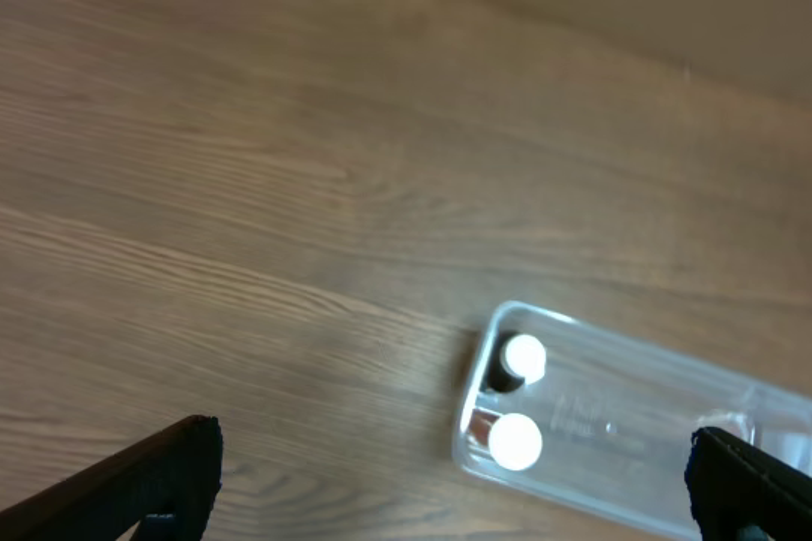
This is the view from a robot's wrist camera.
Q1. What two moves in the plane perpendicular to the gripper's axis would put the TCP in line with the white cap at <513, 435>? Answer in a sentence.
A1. You'd move 39 mm to the right and 156 mm down.

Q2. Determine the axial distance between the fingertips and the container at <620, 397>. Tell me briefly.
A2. 300 mm more.

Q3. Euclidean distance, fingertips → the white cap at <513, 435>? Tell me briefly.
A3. Around 227 mm, I'd say.

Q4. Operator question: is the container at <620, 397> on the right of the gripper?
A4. yes

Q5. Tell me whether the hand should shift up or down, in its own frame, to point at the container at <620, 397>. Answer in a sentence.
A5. In the gripper frame, pointing straight at the container at <620, 397> requires the gripper to move down.

